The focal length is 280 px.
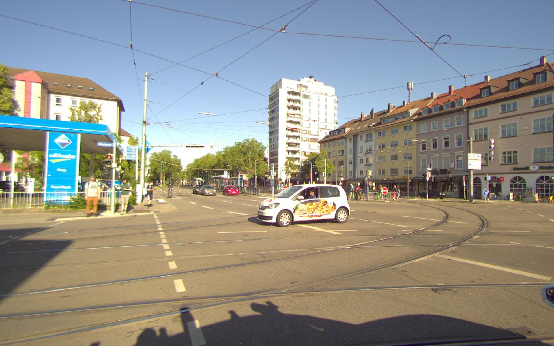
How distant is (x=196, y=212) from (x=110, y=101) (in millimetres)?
52975

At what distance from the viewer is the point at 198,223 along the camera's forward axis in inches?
401

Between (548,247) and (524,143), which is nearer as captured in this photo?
(548,247)

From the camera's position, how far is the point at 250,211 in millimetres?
14260

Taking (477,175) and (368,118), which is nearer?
(477,175)

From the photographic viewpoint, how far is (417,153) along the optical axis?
54588 millimetres

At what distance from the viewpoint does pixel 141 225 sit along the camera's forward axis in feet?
31.0

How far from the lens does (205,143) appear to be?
32087 millimetres

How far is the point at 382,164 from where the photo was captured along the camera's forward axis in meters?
62.7

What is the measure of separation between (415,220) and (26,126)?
22646mm

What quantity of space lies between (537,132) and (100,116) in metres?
65.7

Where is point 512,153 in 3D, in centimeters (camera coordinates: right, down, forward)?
(3365, -301, 4103)

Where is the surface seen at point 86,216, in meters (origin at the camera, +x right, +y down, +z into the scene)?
(-8.35, 1.75, 12.33)

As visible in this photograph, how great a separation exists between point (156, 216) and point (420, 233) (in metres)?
10.3

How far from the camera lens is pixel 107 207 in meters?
15.5

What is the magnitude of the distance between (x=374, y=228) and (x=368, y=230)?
45 centimetres

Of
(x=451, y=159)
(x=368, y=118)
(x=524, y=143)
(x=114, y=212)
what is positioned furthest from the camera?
(x=368, y=118)

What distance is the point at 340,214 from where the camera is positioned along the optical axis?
1095 cm

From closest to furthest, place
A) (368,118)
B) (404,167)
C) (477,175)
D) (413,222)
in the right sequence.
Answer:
(413,222) → (477,175) → (404,167) → (368,118)

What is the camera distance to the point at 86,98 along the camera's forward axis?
5409 cm

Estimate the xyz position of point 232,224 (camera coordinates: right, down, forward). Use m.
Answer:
(-1.63, 1.66, 10.02)

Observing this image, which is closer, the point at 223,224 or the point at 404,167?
the point at 223,224

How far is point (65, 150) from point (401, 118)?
2221 inches
